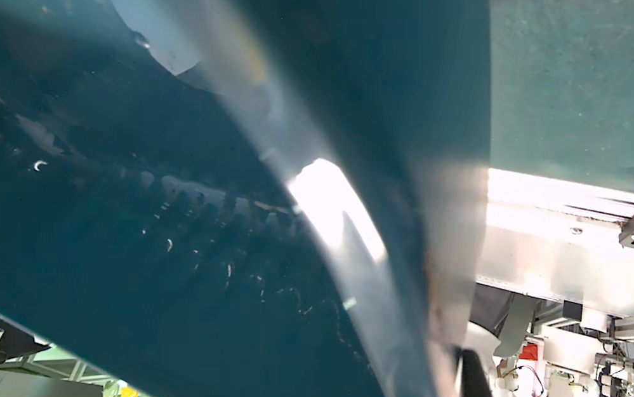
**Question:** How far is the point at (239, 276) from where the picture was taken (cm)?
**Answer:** Close to 21 cm.

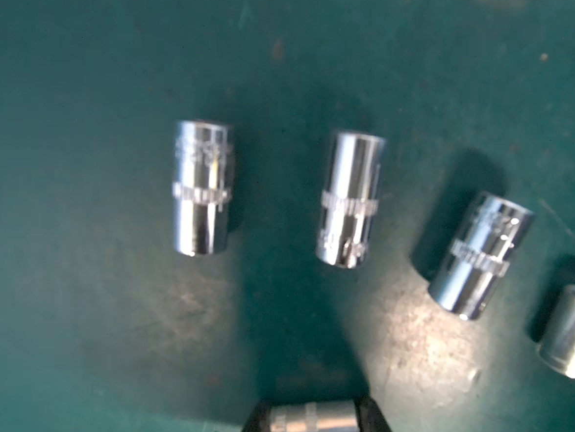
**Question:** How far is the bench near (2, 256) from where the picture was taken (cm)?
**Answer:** Close to 9 cm.

